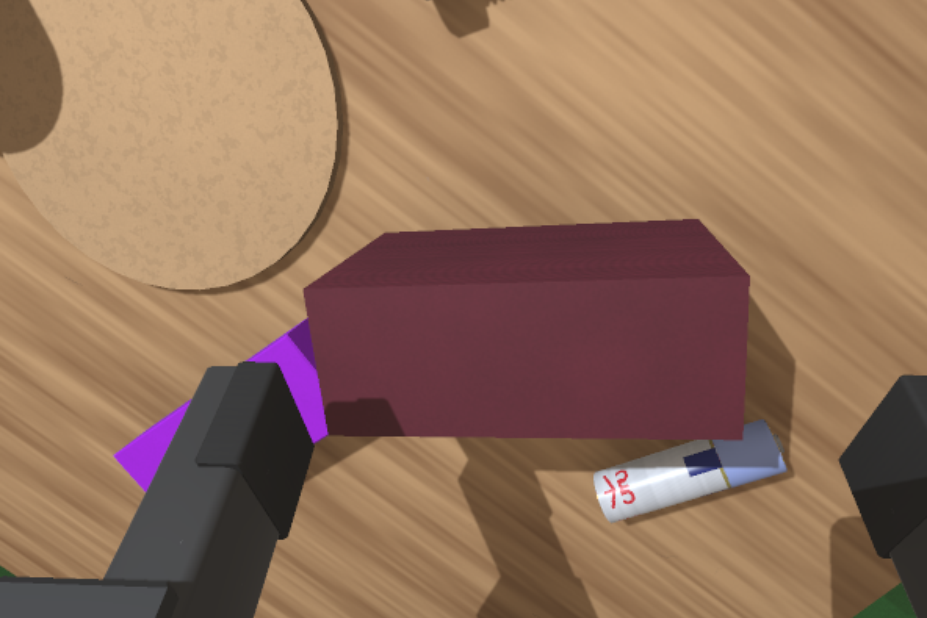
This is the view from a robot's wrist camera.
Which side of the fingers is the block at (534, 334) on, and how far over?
0.007 m to the left.

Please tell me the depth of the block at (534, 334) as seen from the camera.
~0.113 m.

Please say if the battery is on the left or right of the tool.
Right.

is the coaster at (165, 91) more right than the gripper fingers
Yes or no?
No.

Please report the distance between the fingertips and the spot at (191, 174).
~0.127 m.

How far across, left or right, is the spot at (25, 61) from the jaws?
0.146 m to the left.

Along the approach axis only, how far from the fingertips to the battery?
~0.021 m.

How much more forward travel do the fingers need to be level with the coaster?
~0.086 m.

